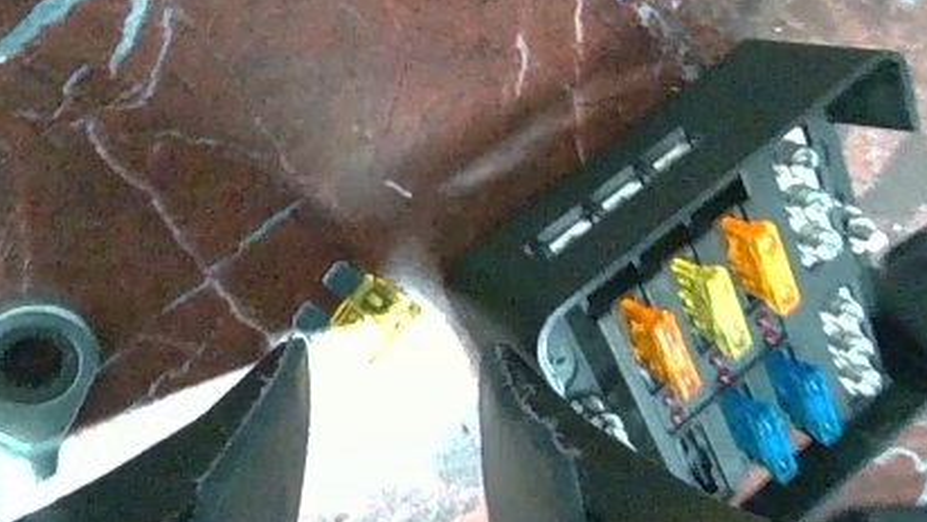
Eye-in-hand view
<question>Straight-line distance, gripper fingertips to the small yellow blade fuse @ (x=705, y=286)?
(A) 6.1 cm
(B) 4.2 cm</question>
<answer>(A)</answer>
